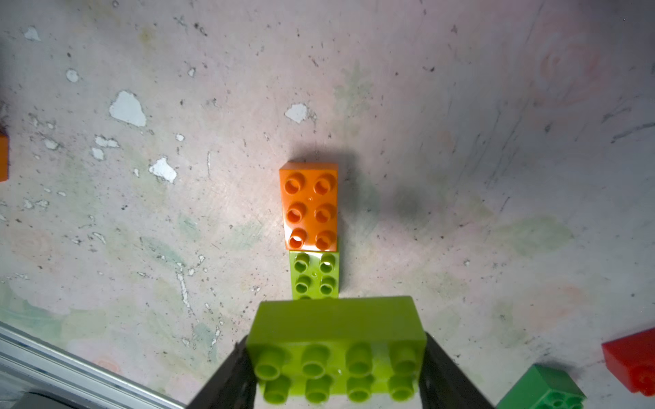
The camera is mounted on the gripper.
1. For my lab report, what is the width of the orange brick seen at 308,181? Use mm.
That'd be about 31 mm.
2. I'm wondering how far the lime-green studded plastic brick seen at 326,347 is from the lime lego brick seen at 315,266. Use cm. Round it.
I'd say 7 cm.
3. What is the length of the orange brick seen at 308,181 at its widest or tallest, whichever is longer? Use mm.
That's around 48 mm.
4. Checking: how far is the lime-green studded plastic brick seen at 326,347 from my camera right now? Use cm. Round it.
Somewhere near 8 cm.
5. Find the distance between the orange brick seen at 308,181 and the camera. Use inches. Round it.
Depth: 5 in.
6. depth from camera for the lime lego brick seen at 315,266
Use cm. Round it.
Looks like 14 cm.
